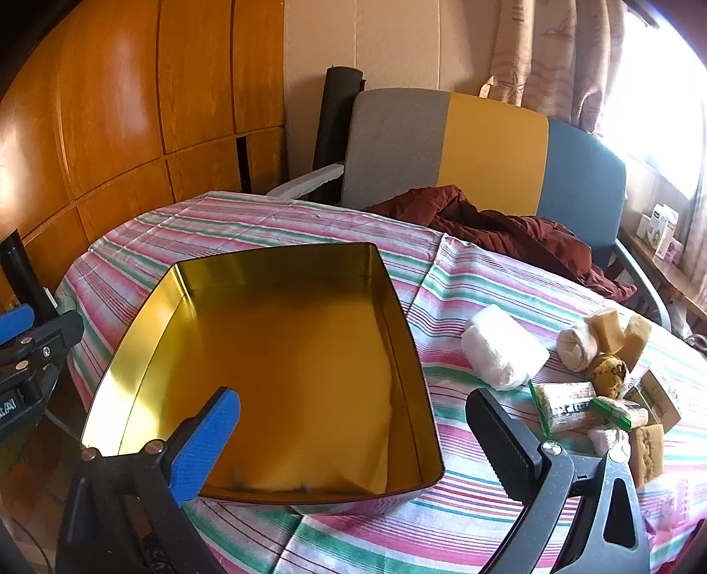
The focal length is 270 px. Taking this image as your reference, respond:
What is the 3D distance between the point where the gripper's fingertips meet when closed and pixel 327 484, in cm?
10.2

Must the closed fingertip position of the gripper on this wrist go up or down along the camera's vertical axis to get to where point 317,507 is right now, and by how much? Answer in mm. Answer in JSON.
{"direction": "down", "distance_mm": 73}

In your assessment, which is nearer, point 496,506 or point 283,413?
point 496,506

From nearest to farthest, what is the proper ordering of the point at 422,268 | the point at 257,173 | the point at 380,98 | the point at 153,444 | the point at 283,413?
the point at 153,444
the point at 283,413
the point at 422,268
the point at 380,98
the point at 257,173

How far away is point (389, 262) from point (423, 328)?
13.0cm

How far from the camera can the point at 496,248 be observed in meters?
0.497

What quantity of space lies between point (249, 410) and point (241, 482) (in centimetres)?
6.6

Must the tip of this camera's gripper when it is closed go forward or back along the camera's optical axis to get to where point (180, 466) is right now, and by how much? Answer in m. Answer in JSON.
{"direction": "back", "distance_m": 0.070}

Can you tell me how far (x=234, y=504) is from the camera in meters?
0.133

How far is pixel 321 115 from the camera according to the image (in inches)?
38.40

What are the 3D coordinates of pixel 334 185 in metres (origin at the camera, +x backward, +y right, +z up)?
(-1.032, -0.072, 0.508)

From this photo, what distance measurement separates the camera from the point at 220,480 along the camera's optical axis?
0.163 metres

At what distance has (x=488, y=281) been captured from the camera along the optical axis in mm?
361

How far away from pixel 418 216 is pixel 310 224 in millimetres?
242

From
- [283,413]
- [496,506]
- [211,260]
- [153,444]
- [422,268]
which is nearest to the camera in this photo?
[153,444]

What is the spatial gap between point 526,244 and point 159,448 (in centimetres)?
62.2

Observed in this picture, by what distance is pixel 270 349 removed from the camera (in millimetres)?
265

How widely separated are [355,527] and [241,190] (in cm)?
133.1

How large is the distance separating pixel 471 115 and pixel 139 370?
1.091m

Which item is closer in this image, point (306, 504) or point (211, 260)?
point (306, 504)

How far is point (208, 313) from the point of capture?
0.304m

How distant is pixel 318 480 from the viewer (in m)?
0.172

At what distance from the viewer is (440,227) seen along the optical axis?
0.550m

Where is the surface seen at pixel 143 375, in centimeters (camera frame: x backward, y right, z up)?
(-22.6, -22.6, -7.3)

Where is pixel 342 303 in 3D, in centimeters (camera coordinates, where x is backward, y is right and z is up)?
(-31.7, -1.1, 0.6)

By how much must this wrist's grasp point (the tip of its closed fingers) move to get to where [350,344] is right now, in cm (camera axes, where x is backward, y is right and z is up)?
(-14.3, -0.2, 0.1)

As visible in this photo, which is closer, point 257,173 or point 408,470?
point 408,470
